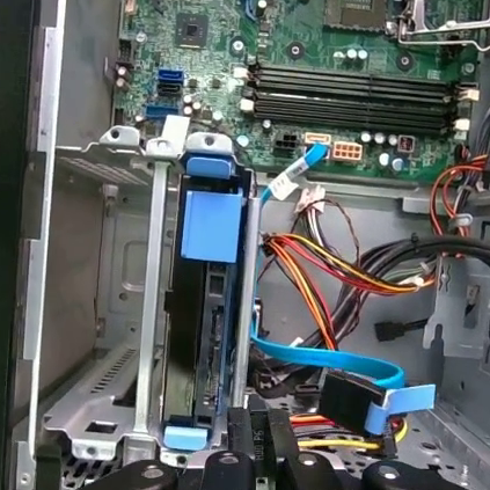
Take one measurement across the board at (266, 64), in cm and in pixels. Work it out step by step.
Physical size ≈ 22.4 cm
Edge pixels: (122, 51), (460, 83)
Size in the image = √((460 - 122)² + (83 - 51)²) = 340 px
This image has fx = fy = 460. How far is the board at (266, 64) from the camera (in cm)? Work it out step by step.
Distance = focal length × physical size / size in the image = 460 × 22.4 / 340 = 30.3 cm
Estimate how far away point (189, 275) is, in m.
0.18
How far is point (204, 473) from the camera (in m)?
0.10
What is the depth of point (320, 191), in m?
0.32
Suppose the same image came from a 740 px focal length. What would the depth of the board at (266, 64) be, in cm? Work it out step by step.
Distance = focal length × physical size / size in the image = 740 × 22.4 / 340 = 48.8 cm
